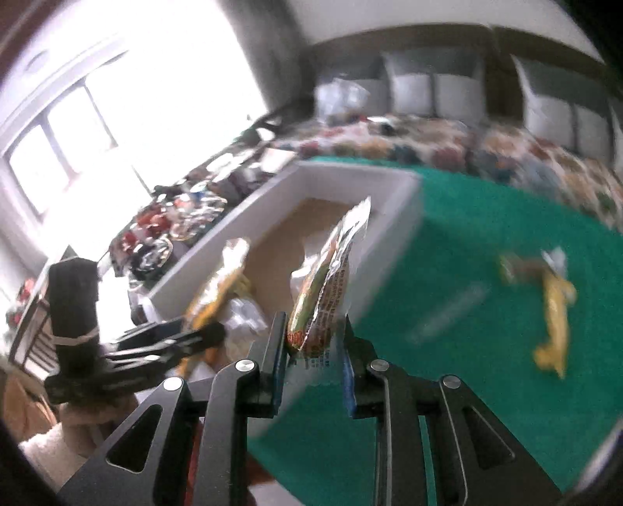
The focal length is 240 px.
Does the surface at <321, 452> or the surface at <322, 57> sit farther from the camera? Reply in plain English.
Looks like the surface at <322, 57>.

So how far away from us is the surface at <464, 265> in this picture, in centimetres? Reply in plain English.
Somewhere near 32.6cm.

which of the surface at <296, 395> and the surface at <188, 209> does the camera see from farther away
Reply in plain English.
That would be the surface at <188, 209>.

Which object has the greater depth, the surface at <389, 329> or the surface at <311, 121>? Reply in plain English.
Looks like the surface at <311, 121>.

